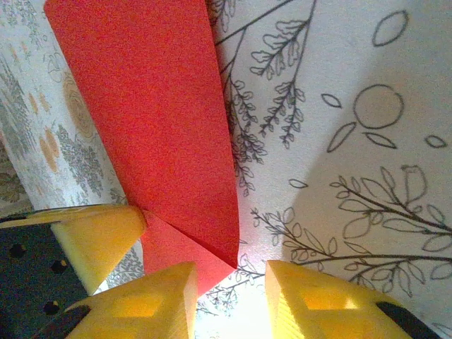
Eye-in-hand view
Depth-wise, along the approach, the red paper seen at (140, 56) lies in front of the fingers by 0.038m.
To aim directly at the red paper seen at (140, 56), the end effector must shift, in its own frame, up.
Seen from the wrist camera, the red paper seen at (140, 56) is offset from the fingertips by 0.033m to the left.
